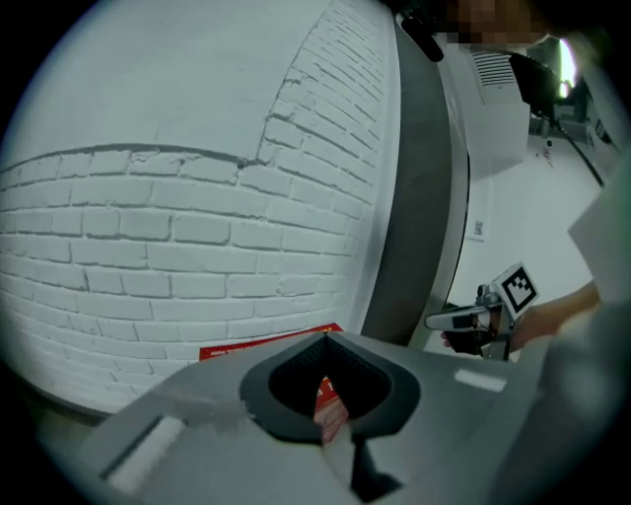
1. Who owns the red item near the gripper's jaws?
The photo doesn't show who owns the red item, so I can't tell.
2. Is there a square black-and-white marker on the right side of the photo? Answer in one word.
Yes
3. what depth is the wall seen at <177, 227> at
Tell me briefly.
I'd estimate 8.9 inches.
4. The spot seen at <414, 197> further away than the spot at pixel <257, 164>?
Yes
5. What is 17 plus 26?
17 plus 26 is 43.
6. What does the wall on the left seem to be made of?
It seems to be made of bricks painted white.
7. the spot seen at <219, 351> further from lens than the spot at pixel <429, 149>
No
